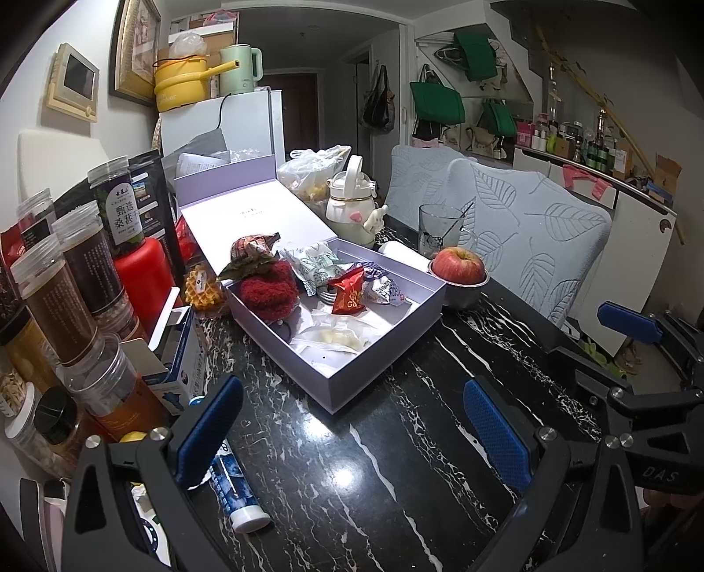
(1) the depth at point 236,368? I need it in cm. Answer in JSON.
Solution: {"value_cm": 30.5}
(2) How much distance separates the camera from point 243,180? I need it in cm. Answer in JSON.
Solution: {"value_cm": 48.5}
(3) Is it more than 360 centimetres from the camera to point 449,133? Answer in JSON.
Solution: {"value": false}
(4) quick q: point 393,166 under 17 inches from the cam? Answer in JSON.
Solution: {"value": false}
